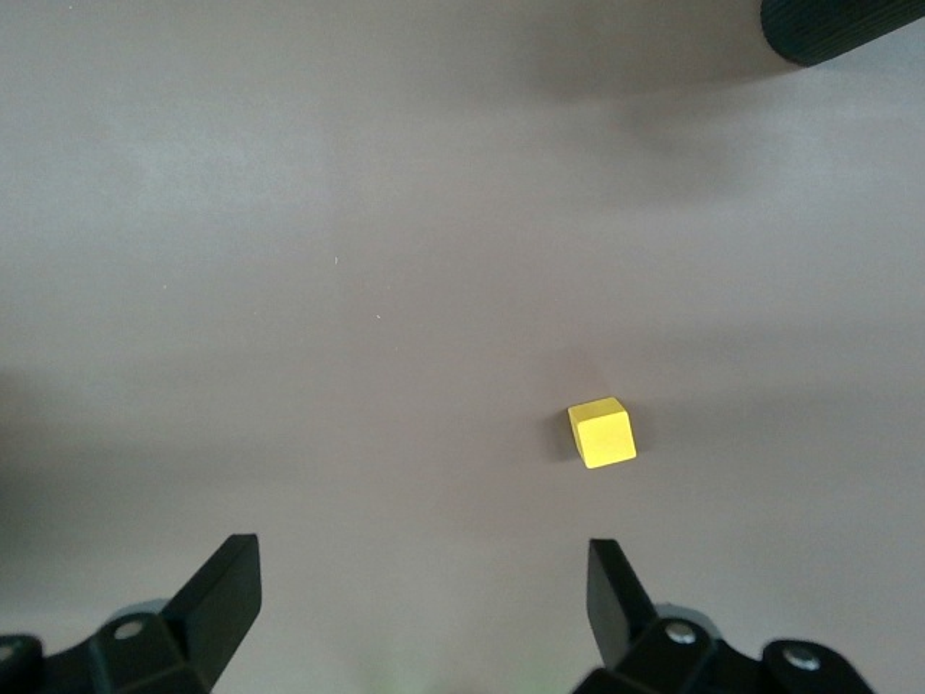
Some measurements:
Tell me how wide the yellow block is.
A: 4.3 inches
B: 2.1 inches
B: 2.1 inches
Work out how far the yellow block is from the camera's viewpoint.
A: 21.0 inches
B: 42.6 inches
A: 21.0 inches
